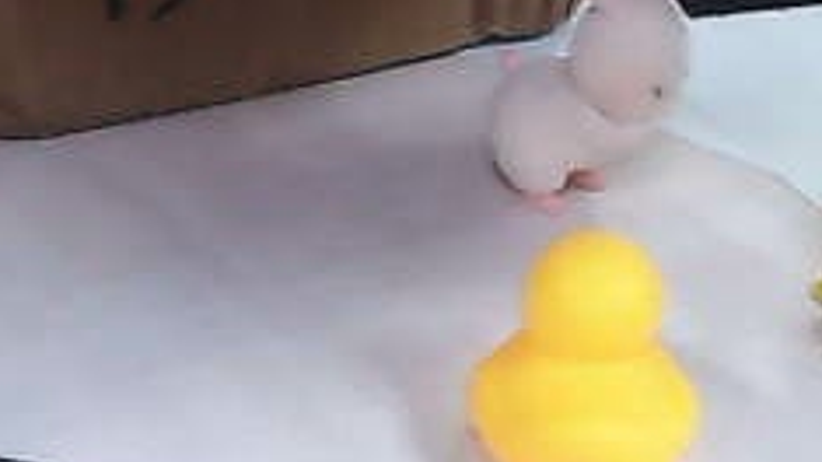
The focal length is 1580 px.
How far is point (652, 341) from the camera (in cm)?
30.6
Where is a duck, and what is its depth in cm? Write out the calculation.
Pixel: (582, 407)
Opposite edges: (520, 331), (694, 428)
Span in pixels = √((694 - 520)² + (428 - 331)²) = 199 px
Physical span ≈ 3.8 cm
Distance from the camera = focal length · physical span / span in pixels = 1580 · 3.8 / 199 = 30.2 cm
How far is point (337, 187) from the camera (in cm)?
39.8
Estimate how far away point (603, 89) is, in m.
0.359
